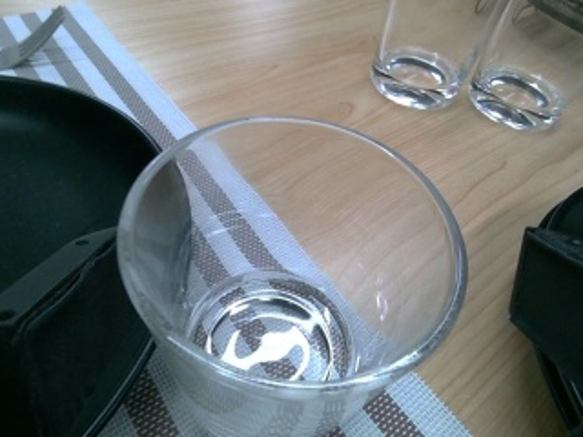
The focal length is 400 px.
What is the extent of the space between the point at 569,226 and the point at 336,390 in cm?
15.8

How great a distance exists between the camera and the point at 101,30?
0.29 meters

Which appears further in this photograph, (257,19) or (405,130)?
(257,19)

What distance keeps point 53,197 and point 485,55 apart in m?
0.26

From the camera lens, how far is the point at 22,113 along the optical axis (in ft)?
0.64

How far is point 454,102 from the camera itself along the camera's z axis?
0.937ft

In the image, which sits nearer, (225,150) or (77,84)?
(225,150)

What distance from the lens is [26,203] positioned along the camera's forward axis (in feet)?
0.57

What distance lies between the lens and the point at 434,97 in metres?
0.27

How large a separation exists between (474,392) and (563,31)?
20.2 cm

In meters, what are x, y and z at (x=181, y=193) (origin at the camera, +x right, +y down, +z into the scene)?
(-0.030, -0.007, 0.109)

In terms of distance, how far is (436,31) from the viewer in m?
0.24

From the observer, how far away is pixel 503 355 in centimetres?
16.3

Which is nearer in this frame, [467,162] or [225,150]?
[225,150]

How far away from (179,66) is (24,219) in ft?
0.51

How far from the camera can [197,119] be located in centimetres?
23.9

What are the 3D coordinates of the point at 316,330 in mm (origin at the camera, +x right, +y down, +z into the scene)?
(10, 44, 157)

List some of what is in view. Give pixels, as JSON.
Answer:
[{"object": "clear drinking glass", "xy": [294, 264]}]
